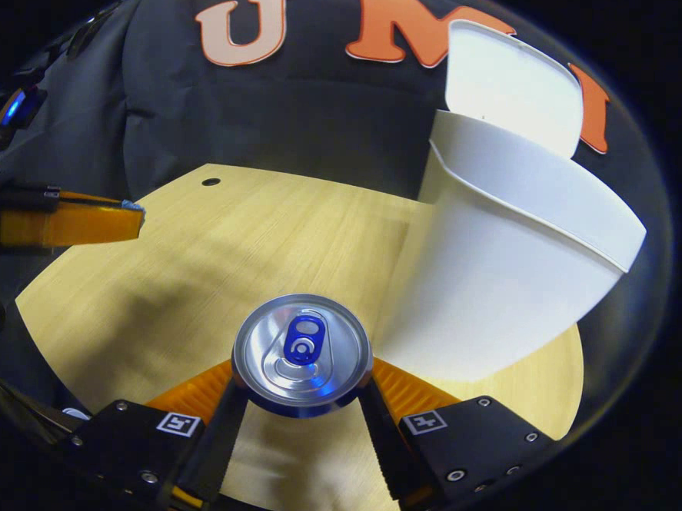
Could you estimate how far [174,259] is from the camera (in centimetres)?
28.5

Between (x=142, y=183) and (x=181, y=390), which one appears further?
(x=142, y=183)

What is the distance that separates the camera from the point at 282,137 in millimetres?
472

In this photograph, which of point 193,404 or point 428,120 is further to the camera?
point 428,120

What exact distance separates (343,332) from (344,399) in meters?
0.04

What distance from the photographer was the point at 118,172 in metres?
0.35

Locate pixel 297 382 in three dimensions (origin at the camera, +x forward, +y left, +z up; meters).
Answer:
(0.096, 0.017, -0.065)

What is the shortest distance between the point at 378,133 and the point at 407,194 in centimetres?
16.9

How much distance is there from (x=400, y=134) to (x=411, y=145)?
1.29 inches

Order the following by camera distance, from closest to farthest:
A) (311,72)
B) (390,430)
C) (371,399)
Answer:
(390,430)
(371,399)
(311,72)

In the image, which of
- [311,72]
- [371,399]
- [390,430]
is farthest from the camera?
[311,72]

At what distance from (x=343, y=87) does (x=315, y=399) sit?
49.4cm

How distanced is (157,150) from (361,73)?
1.484 ft

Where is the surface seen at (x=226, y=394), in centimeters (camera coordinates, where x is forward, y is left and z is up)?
(8.5, 4.8, -7.2)

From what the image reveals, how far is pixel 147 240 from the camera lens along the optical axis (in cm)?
29.9

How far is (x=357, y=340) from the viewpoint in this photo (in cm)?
11.3

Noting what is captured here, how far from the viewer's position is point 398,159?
45.7 cm

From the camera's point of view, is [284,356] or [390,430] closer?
[390,430]

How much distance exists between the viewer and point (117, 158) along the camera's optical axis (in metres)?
0.32

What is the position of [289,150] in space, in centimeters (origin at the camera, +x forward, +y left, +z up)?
(49.8, 10.7, 26.9)

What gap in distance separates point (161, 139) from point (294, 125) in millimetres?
296

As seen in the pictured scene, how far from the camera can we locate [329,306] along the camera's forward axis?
12.2 centimetres

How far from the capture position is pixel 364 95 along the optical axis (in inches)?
14.10
